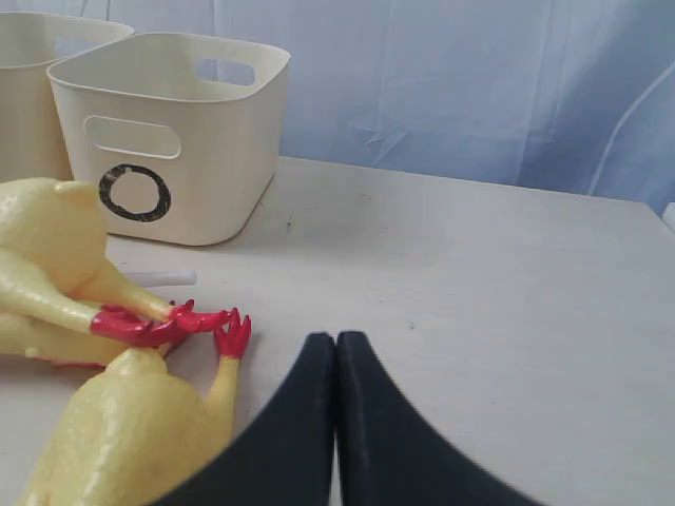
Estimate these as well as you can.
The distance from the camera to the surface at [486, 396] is 372 millimeters.
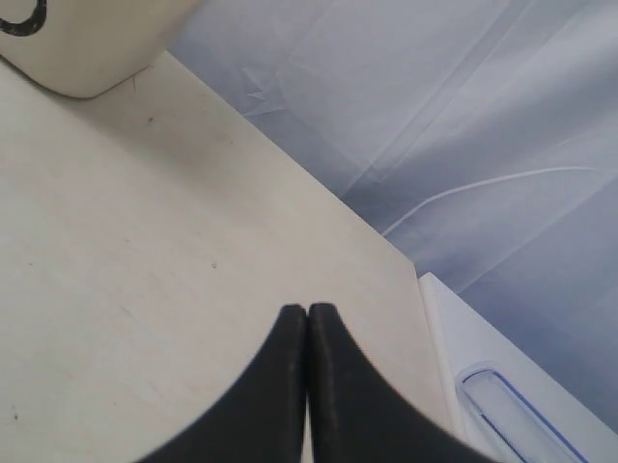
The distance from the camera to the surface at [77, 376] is 269 millimeters.
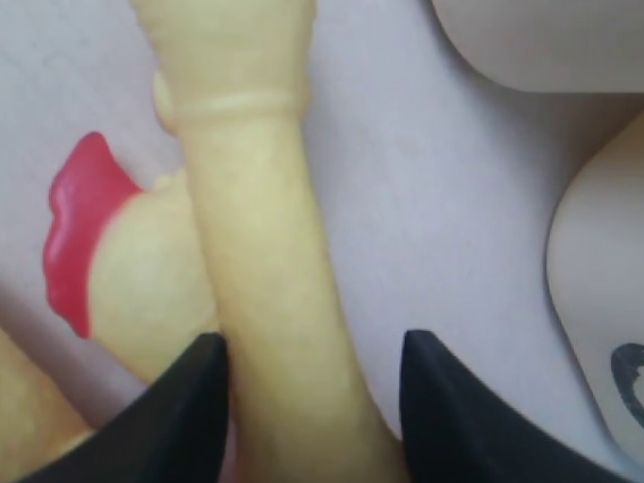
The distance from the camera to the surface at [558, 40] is 142 millimeters.
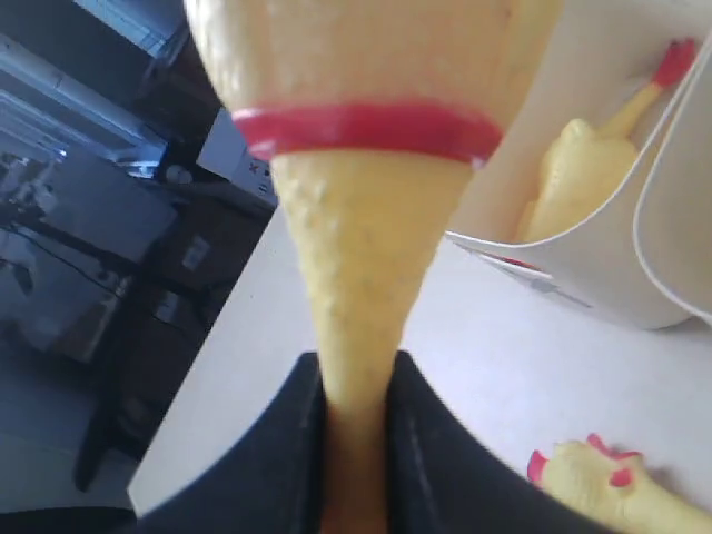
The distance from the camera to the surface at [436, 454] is 76 millimeters.
